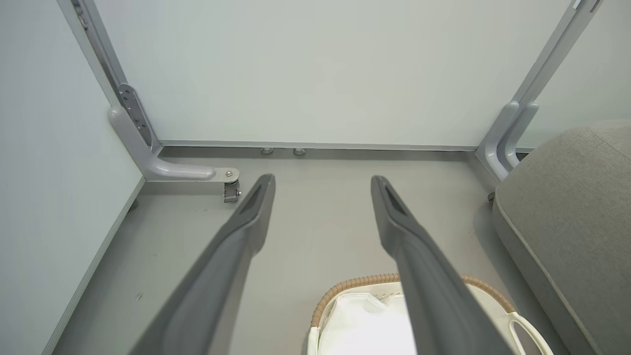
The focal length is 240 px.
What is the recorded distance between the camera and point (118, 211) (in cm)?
48.4

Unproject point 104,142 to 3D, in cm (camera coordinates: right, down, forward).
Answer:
(-40.9, -8.6, 44.5)

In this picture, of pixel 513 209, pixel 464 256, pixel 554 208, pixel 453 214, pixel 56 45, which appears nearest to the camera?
pixel 56 45

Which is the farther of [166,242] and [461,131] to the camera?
[461,131]

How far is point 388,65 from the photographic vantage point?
0.559m

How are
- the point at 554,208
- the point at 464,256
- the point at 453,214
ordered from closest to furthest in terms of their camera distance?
the point at 554,208, the point at 464,256, the point at 453,214

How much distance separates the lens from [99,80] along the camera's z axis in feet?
1.393

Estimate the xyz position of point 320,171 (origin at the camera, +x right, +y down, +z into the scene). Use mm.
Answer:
(13, -50, 758)

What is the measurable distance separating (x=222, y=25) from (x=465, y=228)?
75.7 cm

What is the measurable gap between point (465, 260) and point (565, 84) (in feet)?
1.807

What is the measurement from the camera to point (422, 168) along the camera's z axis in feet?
2.612

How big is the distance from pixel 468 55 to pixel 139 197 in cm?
91.3

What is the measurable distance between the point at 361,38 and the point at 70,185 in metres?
0.607

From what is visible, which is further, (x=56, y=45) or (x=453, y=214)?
(x=453, y=214)

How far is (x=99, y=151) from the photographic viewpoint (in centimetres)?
43.4

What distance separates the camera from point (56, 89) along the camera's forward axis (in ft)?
1.107

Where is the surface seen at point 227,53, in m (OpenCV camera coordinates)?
(-0.197, -0.296, 0.523)

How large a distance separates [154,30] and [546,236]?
2.848ft

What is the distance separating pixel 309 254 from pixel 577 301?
0.487 m

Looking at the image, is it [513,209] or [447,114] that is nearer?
[513,209]

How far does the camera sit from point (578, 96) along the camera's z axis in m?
0.634

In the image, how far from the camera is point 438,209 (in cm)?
67.9

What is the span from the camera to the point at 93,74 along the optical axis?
0.410 metres
